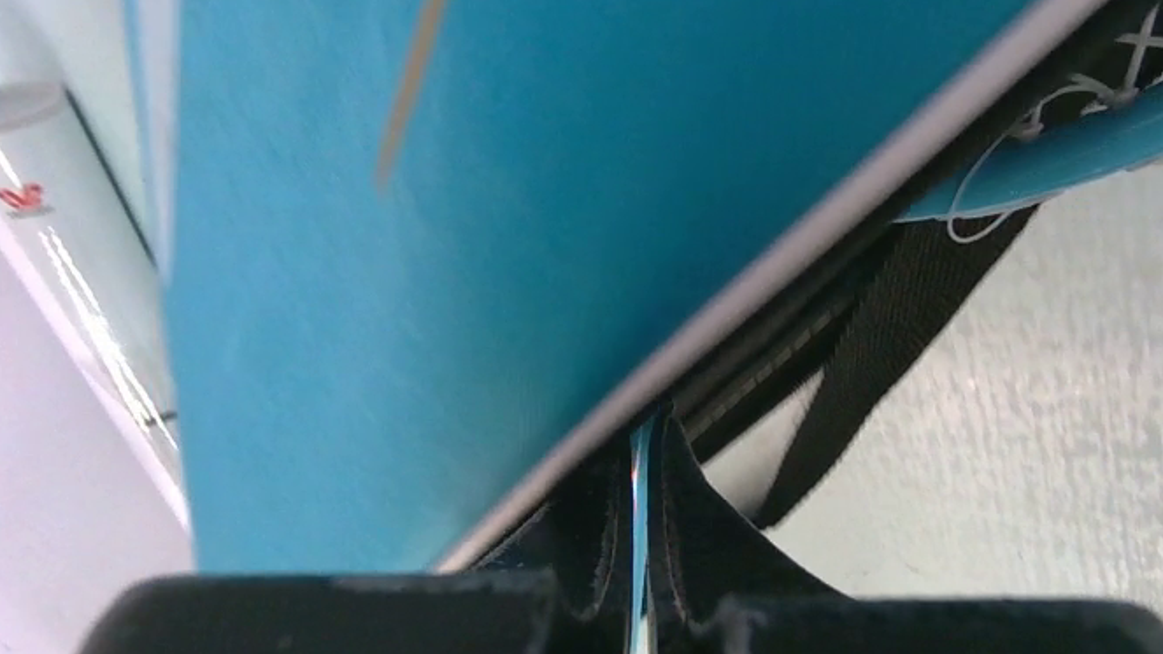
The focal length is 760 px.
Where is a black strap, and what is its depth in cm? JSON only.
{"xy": [935, 267], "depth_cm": 17.2}
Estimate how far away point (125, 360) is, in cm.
48.4
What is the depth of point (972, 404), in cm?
18.8
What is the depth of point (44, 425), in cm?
69.3
